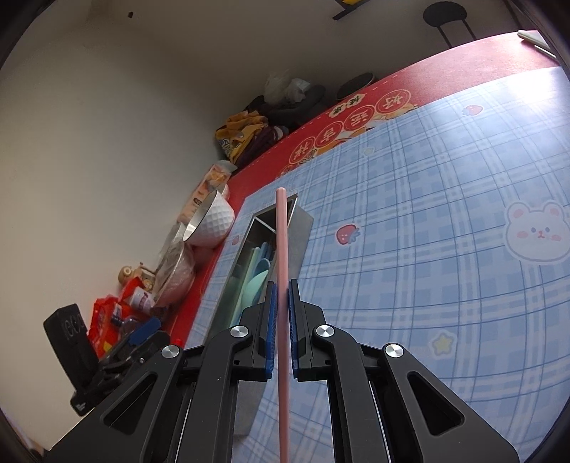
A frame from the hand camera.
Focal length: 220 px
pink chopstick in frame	yes
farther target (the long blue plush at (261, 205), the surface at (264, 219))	not found
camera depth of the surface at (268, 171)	52 centimeters
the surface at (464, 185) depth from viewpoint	14 centimeters
